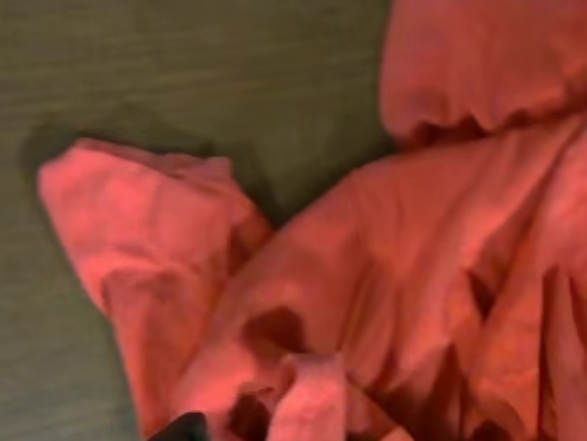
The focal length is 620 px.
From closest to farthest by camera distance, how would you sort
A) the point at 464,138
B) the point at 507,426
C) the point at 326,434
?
the point at 326,434 → the point at 507,426 → the point at 464,138

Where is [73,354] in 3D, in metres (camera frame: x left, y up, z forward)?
(0.111, -0.069, 0.344)

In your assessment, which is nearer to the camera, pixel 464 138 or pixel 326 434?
pixel 326 434

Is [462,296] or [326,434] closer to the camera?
[326,434]

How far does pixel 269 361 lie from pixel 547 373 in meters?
0.143

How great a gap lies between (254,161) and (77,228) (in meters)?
0.092

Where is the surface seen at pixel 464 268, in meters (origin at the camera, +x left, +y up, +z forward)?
(-0.091, -0.025, 0.320)

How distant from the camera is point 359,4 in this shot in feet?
1.113

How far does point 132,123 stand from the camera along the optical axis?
1.127ft

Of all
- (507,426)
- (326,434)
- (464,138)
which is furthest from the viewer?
(464,138)

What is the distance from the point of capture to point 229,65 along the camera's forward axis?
0.342 meters

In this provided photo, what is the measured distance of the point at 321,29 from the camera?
34.0 cm

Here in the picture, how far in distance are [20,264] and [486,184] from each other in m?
0.244

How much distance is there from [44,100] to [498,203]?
0.241 meters

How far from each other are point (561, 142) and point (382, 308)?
0.430 ft

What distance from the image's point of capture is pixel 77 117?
34.5cm

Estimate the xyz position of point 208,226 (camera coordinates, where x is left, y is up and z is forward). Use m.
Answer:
(0.041, -0.003, 0.324)

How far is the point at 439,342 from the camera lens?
1.036 ft

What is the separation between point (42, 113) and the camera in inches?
13.59

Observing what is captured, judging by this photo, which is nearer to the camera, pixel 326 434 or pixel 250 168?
pixel 326 434

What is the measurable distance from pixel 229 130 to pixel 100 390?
151mm

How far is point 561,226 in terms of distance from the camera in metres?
0.320

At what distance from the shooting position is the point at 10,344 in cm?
34.5
